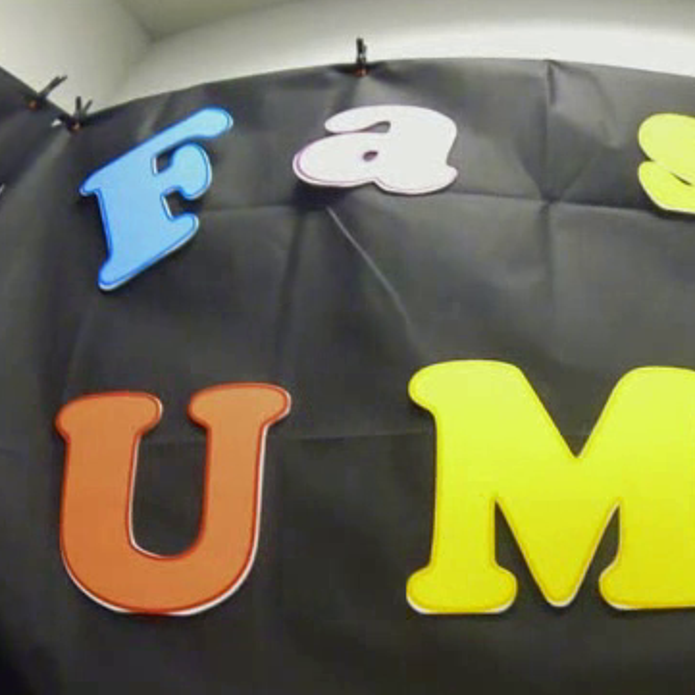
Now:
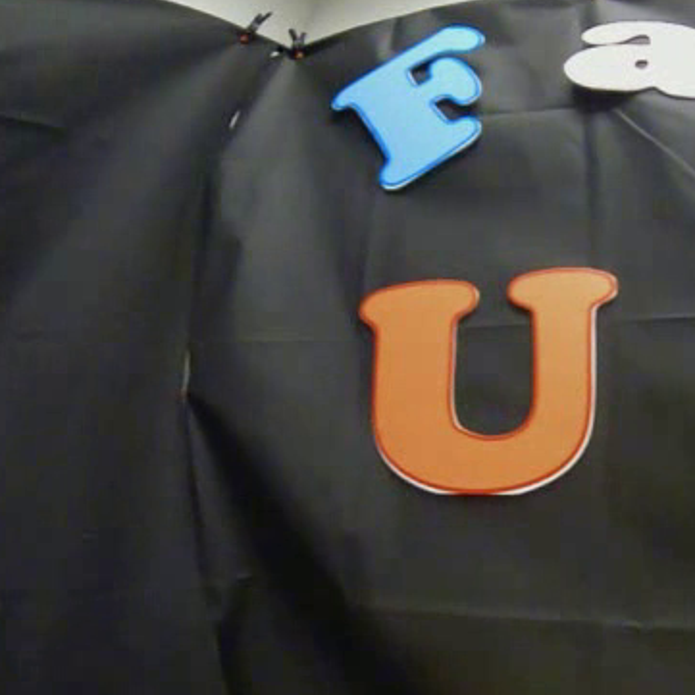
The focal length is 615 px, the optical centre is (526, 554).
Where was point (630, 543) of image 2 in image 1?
[289, 664]
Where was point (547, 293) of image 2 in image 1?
[223, 410]
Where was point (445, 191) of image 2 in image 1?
[152, 293]
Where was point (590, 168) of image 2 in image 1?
[288, 272]
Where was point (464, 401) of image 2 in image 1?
[141, 520]
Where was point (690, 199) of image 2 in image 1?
[374, 308]
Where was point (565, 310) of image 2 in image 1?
[238, 429]
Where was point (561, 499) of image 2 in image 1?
[229, 620]
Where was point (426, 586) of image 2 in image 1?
out of view
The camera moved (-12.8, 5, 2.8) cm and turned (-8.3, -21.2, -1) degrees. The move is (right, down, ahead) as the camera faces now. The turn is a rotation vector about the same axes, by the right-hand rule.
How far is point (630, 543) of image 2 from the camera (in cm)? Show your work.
In image 1: (289, 664)
Lens distortion: too large to triangulate
Depth ~ 67.1 cm
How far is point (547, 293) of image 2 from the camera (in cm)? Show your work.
In image 1: (223, 410)
Lens distortion: too large to triangulate
Depth ~ 66.6 cm
